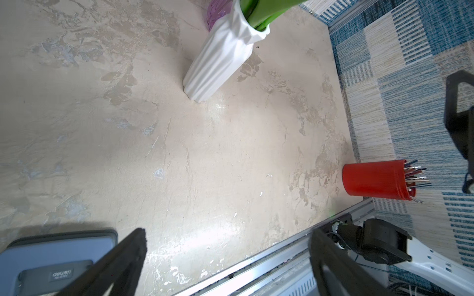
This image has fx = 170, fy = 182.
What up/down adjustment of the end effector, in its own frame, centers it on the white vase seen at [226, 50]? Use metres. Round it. Up: 0.09 metres.
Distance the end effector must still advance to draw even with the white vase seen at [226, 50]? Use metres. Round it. 0.17 metres.
